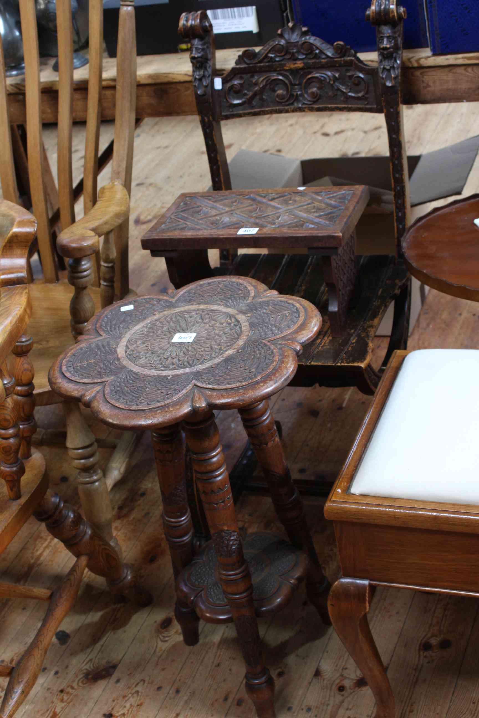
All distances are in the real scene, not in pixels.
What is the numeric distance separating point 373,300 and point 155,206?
6.71ft

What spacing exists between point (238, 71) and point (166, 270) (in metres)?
1.21

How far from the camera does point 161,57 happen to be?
2230 mm

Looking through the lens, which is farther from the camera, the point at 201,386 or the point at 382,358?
the point at 382,358

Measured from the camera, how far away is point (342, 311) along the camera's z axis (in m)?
1.69

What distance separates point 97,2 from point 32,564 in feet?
4.42

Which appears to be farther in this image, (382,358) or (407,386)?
(382,358)

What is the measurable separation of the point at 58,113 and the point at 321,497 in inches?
48.2

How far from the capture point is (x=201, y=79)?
192 cm

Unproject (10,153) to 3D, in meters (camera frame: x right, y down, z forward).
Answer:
(-0.59, -0.53, 1.97)

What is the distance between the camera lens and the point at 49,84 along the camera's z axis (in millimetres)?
2166

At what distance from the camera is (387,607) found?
1.60m

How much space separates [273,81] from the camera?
1896mm

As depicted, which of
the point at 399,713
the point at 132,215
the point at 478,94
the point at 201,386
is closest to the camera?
the point at 201,386

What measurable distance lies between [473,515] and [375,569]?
0.19 m

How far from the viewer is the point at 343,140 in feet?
13.4

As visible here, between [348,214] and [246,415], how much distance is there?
1.87 ft

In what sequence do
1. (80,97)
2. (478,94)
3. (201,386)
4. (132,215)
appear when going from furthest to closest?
(132,215) → (80,97) → (478,94) → (201,386)

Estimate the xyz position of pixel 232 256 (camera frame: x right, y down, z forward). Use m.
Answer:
(-0.02, -0.29, 2.15)

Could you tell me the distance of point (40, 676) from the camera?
1.58 m

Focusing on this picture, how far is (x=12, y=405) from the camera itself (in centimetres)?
121

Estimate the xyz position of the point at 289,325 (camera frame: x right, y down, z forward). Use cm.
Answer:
(8, -5, 124)

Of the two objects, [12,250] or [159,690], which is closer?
[12,250]
